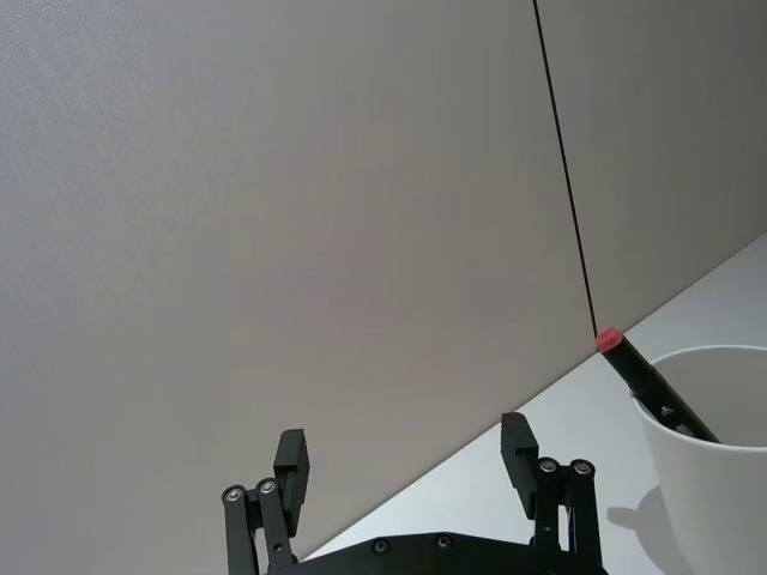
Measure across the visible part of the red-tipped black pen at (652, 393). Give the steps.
True size ≈ 1.7 cm
Edges: (641, 403), (666, 381)
Size in the image = sqrt((666 - 641)^2 + (403 - 381)^2) = 33 px
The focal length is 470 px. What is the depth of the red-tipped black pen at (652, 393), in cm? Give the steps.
Depth = focal length * true size / size in the image = 470 * 1.7 / 33 = 24.2 cm
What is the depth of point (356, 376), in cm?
36.2
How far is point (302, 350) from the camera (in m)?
0.34
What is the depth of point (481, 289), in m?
0.41
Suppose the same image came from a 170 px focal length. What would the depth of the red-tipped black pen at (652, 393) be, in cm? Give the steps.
Depth = focal length * true size / size in the image = 170 * 1.7 / 33 = 8.8 cm
